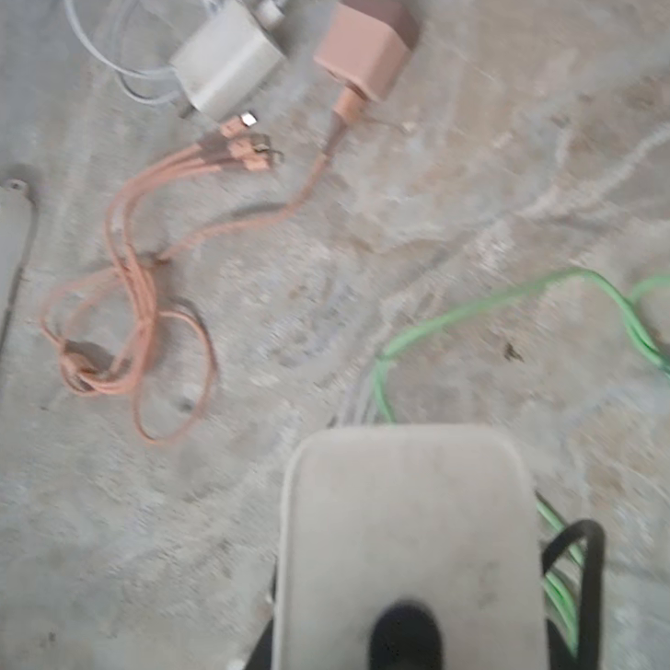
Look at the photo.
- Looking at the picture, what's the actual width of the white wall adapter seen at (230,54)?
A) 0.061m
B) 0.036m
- A)
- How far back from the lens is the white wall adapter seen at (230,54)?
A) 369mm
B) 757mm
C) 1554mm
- A)
